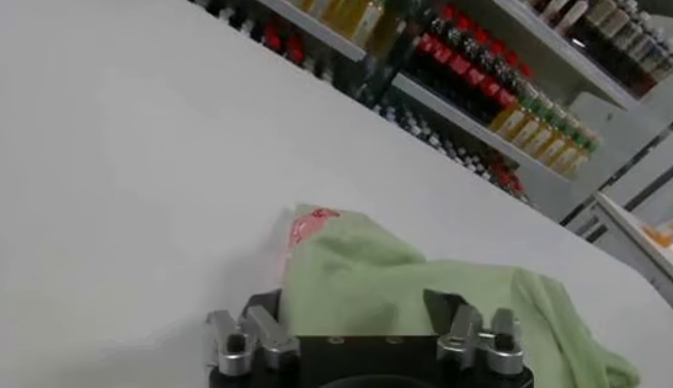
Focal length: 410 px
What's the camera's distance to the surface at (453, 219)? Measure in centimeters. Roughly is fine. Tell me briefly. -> I'd estimate 47 centimetres.
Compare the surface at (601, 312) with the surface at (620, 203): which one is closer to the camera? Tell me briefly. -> The surface at (601, 312) is closer to the camera.
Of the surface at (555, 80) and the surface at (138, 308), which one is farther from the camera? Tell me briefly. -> The surface at (555, 80), I'd say.
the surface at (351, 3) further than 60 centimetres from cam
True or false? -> True.
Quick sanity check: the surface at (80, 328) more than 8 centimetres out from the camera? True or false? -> True.
